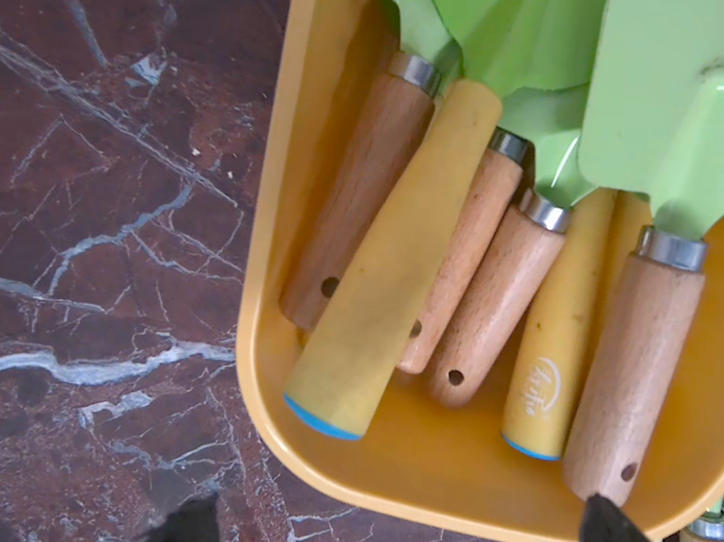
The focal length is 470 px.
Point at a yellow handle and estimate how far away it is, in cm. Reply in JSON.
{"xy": [556, 338], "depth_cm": 16.9}
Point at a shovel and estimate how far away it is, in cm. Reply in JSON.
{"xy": [701, 54], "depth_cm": 13.9}
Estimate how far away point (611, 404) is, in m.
0.152
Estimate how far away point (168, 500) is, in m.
0.233
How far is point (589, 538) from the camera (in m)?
0.091
